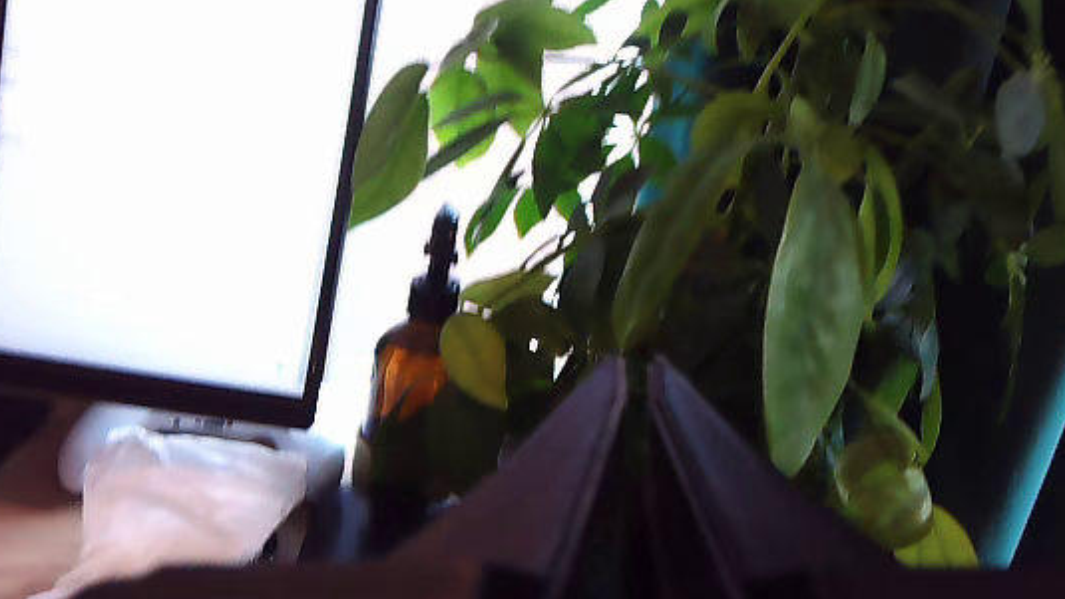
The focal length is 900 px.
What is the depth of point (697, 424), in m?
0.106
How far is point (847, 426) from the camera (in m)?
0.443
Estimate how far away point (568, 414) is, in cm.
10.9
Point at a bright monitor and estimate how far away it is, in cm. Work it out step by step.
Pixel: (172, 48)
Edges: (3, 30), (368, 81)
Size in the image = sqrt((368 - 3)^2 + (81 - 30)^2) = 369 px
Real size ≈ 15.8 cm
Distance from the camera = focal length * real size / size in the image = 900 * 15.8 / 369 = 38.5 cm
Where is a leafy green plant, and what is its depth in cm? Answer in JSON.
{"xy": [809, 170], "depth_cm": 25.2}
